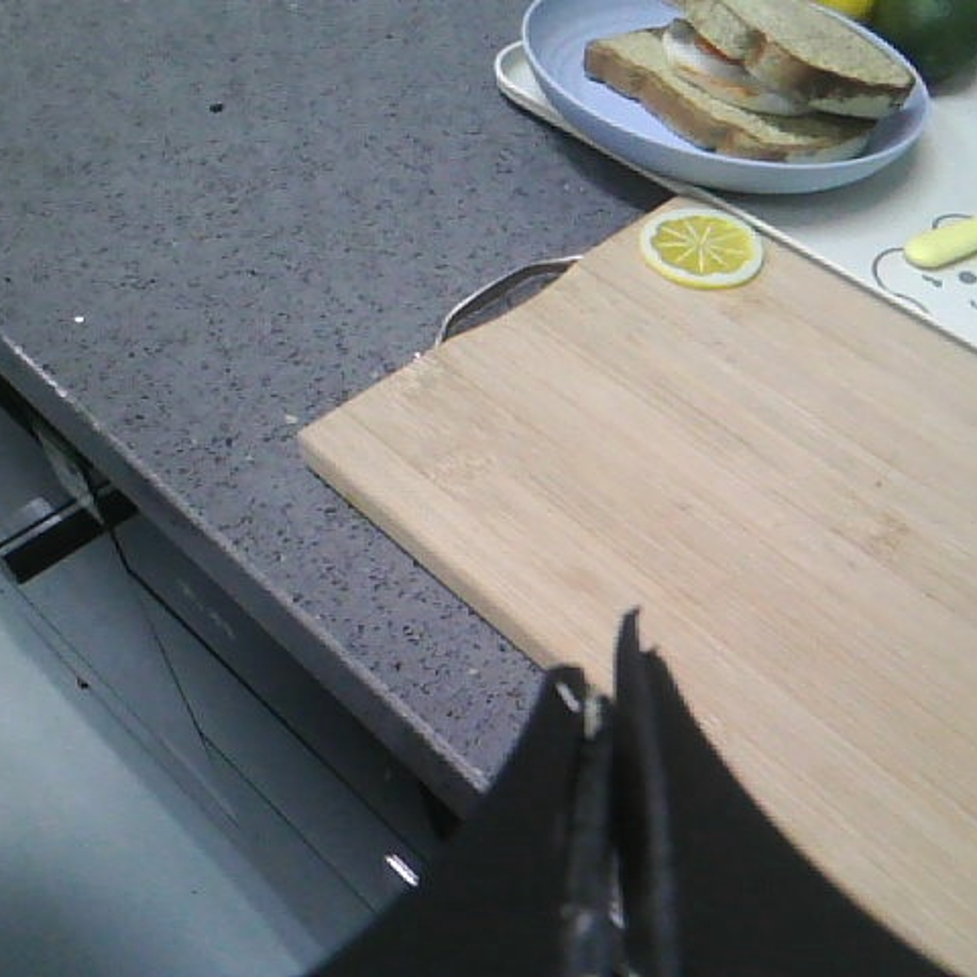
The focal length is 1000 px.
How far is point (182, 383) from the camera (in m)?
0.405
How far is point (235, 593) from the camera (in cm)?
37.2
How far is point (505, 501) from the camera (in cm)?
36.1
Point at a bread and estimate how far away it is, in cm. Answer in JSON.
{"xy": [629, 62], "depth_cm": 54.2}
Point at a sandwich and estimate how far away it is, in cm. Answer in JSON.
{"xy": [756, 80], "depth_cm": 52.2}
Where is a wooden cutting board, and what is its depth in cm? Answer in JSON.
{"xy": [947, 615], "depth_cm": 34.7}
